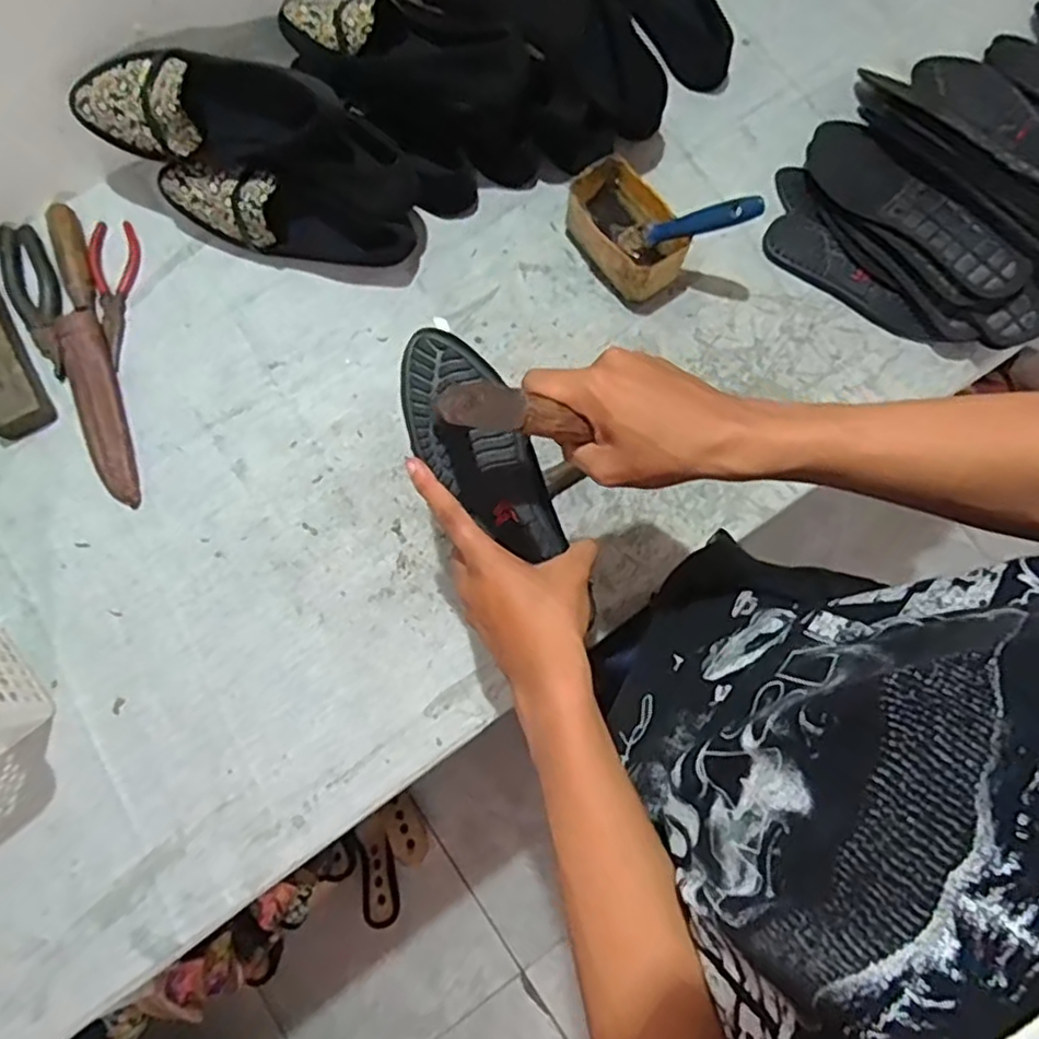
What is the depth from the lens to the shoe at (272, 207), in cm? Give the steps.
Edge pixels: (158, 186), (416, 246)
Physical size parallel to the image plane ≈ 25.8 cm
Size in pixels = √((416 − 158)² + (246 − 186)²) = 265 px
Focal length ≈ 710 px
Depth = focal length × physical size ÷ size in pixels = 710 × 25.8 ÷ 265 = 69.1 cm
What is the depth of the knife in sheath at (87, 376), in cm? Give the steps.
Edge pixels: (51, 205), (120, 503)
Physical size parallel to the image plane ≈ 30.1 cm
Size in pixels = √((120 − 51)² + (503 − 205)²) = 306 px
Depth = focal length × physical size ÷ size in pixels = 710 × 30.1 ÷ 306 = 69.8 cm
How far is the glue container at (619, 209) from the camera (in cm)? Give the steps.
Edge pixels: (578, 175), (669, 288)
Physical size parallel to the image plane ≈ 14.2 cm
Size in pixels = √((669 − 578)² + (288 − 175)²) = 145 px
Depth = focal length × physical size ÷ size in pixels = 710 × 14.2 ÷ 145 = 69.5 cm
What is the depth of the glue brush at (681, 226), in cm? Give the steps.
Edge pixels: (619, 247), (764, 199)
Physical size parallel to the image plane ≈ 14.1 cm
Size in pixels = √((764 − 619)² + (247 − 199)²) = 153 px
Depth = focal length × physical size ÷ size in pixels = 710 × 14.1 ÷ 153 = 65.4 cm
